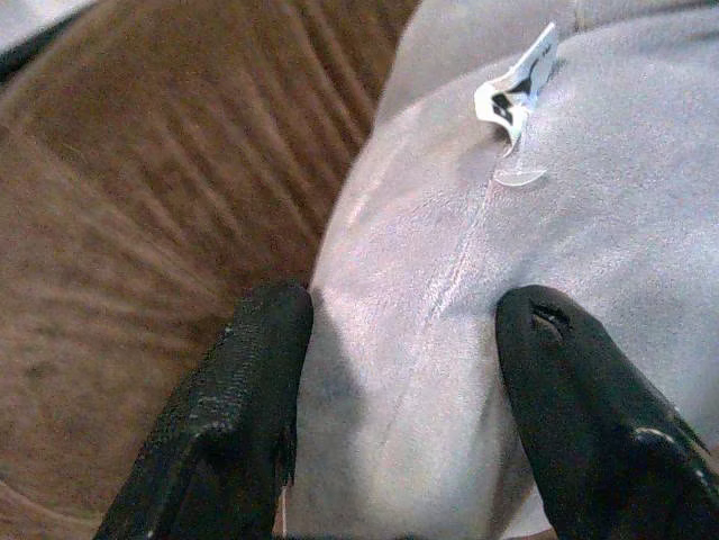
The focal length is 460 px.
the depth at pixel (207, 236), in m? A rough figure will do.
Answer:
0.53 m
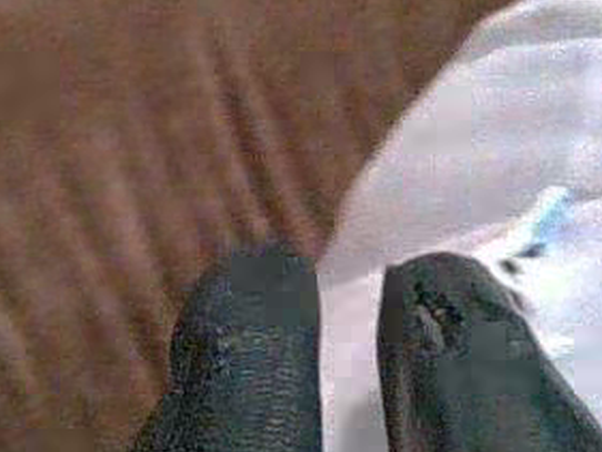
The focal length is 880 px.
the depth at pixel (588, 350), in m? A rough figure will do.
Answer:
0.14 m
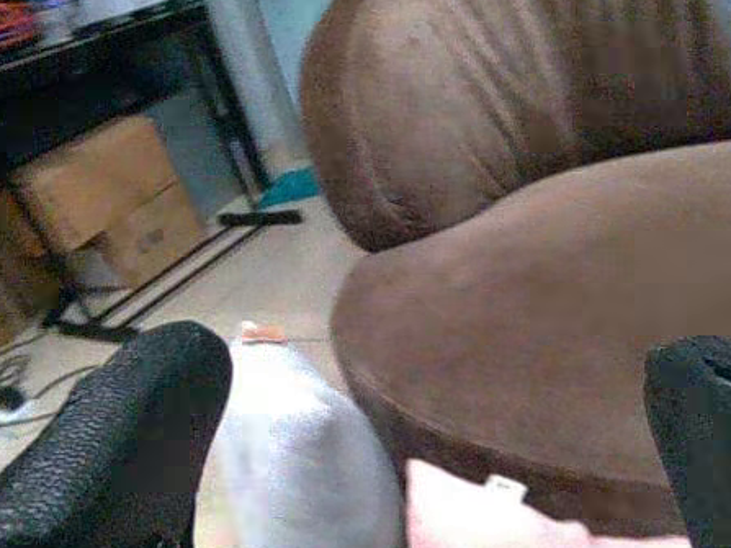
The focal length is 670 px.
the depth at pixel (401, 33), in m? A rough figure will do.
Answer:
0.75 m
